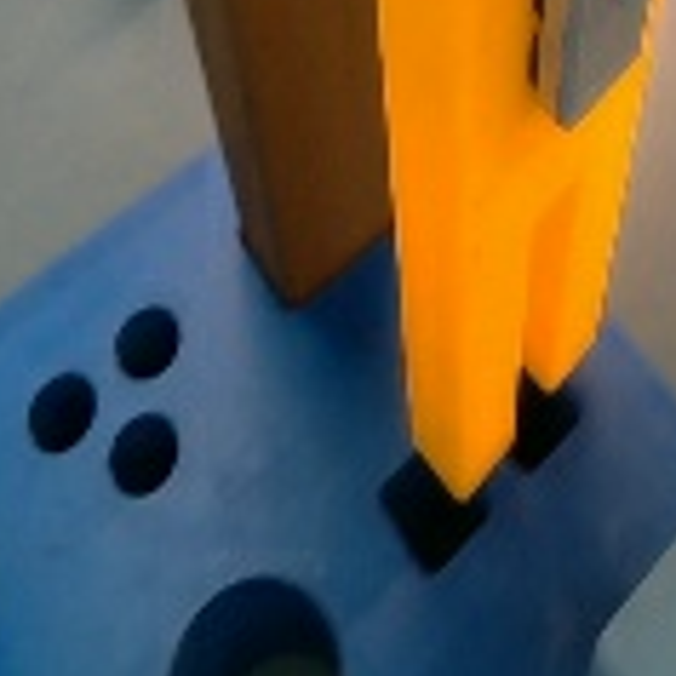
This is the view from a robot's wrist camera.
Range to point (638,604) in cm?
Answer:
17.3 cm.
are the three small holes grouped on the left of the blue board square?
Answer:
No, they're round.
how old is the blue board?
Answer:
Can't tell the board's age from a photo.
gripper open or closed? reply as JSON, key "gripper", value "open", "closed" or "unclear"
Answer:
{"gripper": "unclear"}
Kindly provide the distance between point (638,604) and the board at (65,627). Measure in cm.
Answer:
14.3 cm.
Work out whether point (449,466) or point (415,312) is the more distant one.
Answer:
Point (449,466).
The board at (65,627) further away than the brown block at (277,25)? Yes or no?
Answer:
Yes.
